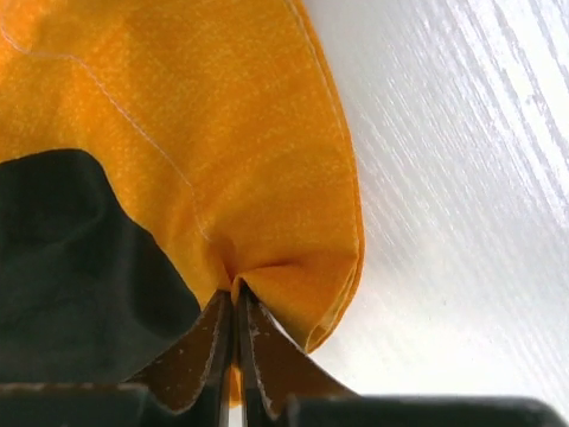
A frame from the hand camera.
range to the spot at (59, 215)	13 centimetres
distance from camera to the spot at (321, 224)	12 centimetres
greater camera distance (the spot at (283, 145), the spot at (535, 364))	the spot at (535, 364)
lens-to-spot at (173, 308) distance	14 centimetres
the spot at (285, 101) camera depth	11 centimetres
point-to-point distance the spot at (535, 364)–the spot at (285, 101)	11 centimetres
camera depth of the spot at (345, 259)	13 centimetres
